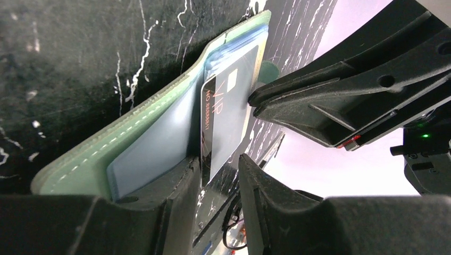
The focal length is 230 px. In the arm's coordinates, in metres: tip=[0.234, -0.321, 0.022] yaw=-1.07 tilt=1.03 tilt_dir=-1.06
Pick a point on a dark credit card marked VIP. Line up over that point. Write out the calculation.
Dark credit card marked VIP: at (228, 117)
Going straight down, the gripper lands at: (216, 156)
Gap right in the picture ~ 0.018 m
Gap up in the picture ~ 0.020 m
Picture right, in the arm's axes = (cos(yaw), sin(yaw)) = (cos(-1.07), sin(-1.07)) = (0.480, -0.877)
Picture up, in the arm's axes = (-sin(yaw), cos(yaw)) = (0.877, 0.480)
Move = gap right * picture right + gap up * picture up = 0.018 * (0.480, -0.877) + 0.020 * (0.877, 0.480) = (0.026, -0.006) m
Target = tip + move = (0.234, -0.321) + (0.026, -0.006) = (0.260, -0.327) m
Length of the move = sqrt(0.026**2 + (-0.006)**2) = 0.027 m
Lined up to begin with (within 0.02 m)? 0.027 >= 0.02, so no
